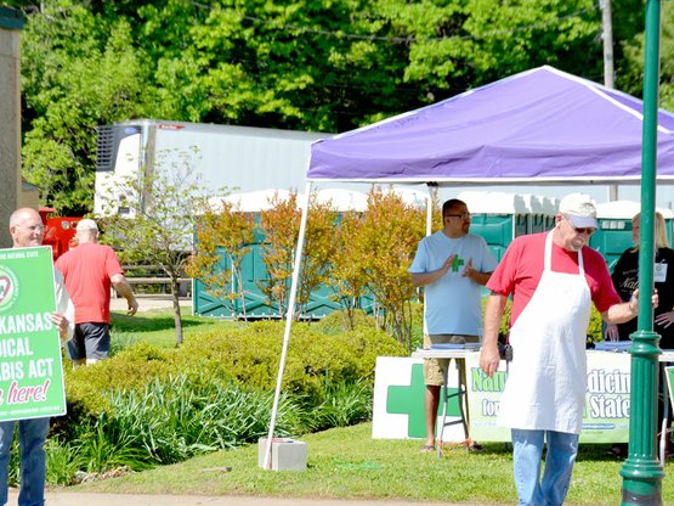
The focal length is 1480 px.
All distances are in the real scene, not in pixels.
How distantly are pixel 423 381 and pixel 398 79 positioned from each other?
1413 inches

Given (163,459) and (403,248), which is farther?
(403,248)

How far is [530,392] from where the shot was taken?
27.3 ft

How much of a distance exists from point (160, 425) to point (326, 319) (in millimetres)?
10665

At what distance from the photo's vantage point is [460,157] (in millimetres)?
11186

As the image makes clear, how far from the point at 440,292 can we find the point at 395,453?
1.35 m

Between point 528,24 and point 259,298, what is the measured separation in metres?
20.2

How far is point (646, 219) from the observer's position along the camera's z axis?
8.43 metres

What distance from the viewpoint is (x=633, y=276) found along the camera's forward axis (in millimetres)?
11747

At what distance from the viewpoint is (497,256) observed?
33.3 meters

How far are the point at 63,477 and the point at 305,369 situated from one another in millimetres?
4257

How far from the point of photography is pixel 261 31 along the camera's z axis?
45.4 meters

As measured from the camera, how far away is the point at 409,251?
20734mm

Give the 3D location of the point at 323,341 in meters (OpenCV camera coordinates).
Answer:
(-0.14, 0.94, 15.73)

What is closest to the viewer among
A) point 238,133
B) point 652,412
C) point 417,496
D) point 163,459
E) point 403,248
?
point 652,412

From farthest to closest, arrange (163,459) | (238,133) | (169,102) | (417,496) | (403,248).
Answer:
(169,102)
(238,133)
(403,248)
(163,459)
(417,496)

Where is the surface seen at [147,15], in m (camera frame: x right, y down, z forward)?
(-5.83, -7.31, 45.81)

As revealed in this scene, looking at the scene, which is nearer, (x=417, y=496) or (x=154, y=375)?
(x=417, y=496)

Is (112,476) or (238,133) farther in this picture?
(238,133)

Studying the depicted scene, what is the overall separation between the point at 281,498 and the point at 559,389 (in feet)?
8.65

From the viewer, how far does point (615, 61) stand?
4903 centimetres

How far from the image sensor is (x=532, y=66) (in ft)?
150

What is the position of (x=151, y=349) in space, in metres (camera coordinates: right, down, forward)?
(-1.77, 0.92, 14.16)
